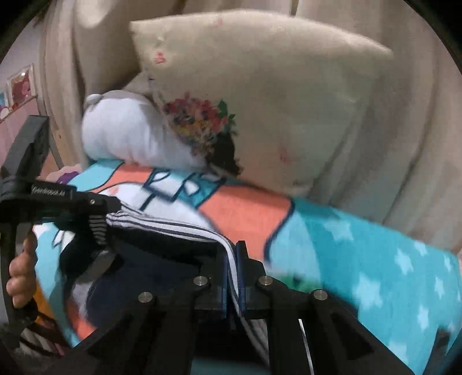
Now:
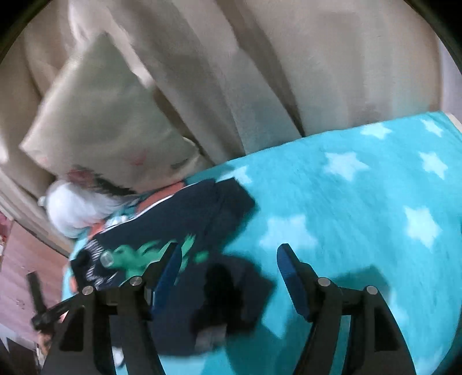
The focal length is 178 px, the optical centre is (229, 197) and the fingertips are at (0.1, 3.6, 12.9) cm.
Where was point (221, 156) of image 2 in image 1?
[327, 197]
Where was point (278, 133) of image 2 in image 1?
[375, 213]
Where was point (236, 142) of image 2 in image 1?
[344, 194]
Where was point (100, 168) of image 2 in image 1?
[242, 129]
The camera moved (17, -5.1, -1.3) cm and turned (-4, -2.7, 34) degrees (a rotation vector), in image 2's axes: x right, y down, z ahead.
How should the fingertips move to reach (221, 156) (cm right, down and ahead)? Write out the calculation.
Same point in image 1: (327, 197)
Lens distortion: too large to triangulate
Depth by eye ≈ 28.9 cm
Right of the camera = (x - centre x) * depth / focal length = (221 - 229) * 28.9 / 178 = -1.3 cm
Down from the camera = (y - centre y) * depth / focal length = (156 - 197) * 28.9 / 178 = -6.7 cm
From the fingertips = (right, down, depth) - fingertips = (-1.3, -6.7, 28.9) - (0.1, 3.6, 12.9) = (-1.4, -10.3, 16.0) cm
Would closing now pinch that exact spot? no
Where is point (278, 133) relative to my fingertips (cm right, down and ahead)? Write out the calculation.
Same point in image 1: (375, 213)
Lens distortion: too large to triangulate
Depth by eye ≈ 23.6 cm
Right of the camera ≈ 7.0 cm
Down from the camera ≈ -9.1 cm
From the fingertips = (right, down, depth) - fingertips = (7.0, -9.1, 23.6) - (0.1, 3.6, 12.9) = (6.9, -12.7, 10.7) cm
Would closing now pinch that exact spot? no
